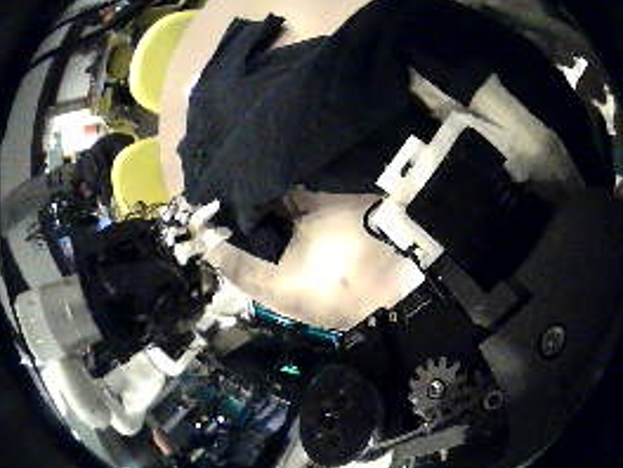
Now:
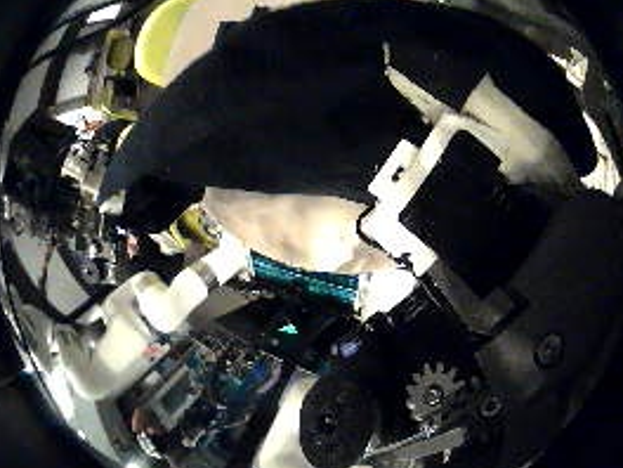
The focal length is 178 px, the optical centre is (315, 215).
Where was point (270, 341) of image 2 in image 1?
[274, 386]
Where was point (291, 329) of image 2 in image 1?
[292, 369]
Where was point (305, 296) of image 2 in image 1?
[305, 338]
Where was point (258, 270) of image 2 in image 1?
[259, 312]
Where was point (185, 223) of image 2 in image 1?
hidden
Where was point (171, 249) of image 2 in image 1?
hidden
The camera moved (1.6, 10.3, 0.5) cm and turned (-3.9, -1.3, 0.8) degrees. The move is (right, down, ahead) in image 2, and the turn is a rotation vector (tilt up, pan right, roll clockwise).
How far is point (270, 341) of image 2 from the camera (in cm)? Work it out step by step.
Same point in image 1: (274, 386)
Lens distortion: too large to triangulate
Estimated depth ≈ 33.2 cm
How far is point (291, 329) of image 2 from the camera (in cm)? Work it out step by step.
Same point in image 1: (292, 369)
Lens distortion: too large to triangulate
Estimated depth ≈ 42.5 cm
